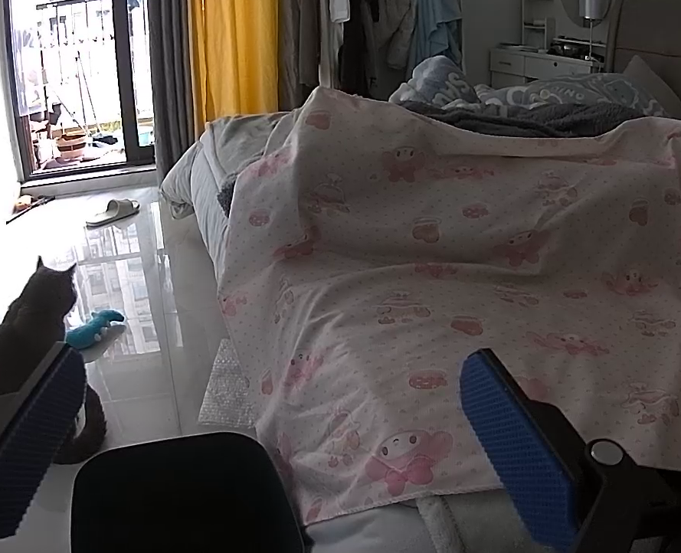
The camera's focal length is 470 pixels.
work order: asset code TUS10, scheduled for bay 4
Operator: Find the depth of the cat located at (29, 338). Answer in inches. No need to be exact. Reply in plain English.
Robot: The depth is 28 inches.
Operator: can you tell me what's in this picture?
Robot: a bedroom with a bed draped in a pink patterned blanket, a dark cat on the shiny floor beside a blue toy, and a bright glass door at the back.
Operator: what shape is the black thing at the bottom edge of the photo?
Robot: a rectangle with rounded corners
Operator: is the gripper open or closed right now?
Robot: open
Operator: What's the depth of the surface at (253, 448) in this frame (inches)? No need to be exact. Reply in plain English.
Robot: About 20 inches from the camera.
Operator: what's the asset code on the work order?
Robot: TUS10
